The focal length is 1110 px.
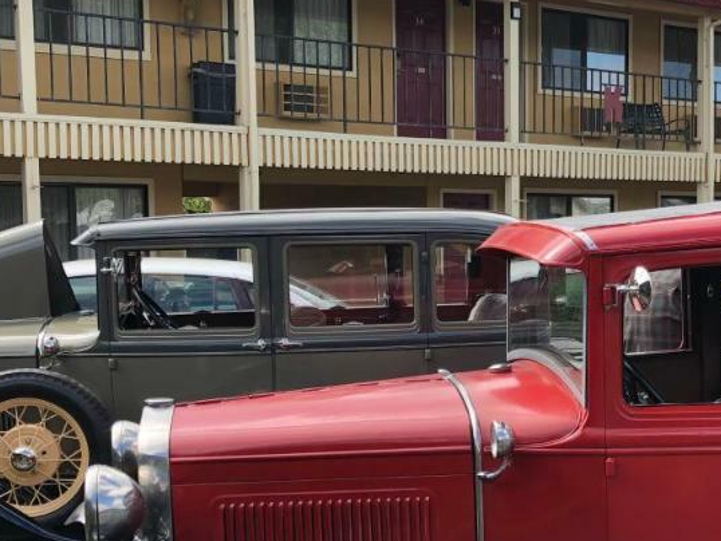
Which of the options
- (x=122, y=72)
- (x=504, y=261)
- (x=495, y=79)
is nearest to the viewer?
(x=504, y=261)

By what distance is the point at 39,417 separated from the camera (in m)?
6.17

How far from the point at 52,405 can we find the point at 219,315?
1.00 meters

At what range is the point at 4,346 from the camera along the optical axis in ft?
21.1

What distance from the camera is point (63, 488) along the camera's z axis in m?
6.13

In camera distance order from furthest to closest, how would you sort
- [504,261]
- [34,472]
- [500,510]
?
[34,472] → [504,261] → [500,510]

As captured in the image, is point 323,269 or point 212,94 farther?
point 212,94

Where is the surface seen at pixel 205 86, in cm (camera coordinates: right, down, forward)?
(-201, -244, 1557)

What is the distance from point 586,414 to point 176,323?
382cm

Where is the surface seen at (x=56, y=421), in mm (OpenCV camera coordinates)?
(-1587, 810, 6152)

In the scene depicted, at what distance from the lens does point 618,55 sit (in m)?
19.5

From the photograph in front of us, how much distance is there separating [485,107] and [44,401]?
13.2 m

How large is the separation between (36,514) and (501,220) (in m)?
3.00

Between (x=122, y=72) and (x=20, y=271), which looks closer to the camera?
(x=20, y=271)

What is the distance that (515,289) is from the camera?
4101mm

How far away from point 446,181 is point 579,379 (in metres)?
15.3

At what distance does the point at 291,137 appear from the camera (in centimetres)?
1549

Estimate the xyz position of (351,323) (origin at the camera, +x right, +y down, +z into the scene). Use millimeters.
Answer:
(-42, 300, 6294)

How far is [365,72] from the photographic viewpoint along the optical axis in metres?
17.3

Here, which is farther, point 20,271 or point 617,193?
point 617,193

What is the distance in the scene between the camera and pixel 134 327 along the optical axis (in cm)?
633

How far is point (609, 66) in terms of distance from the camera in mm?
19405

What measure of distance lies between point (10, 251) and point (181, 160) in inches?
319
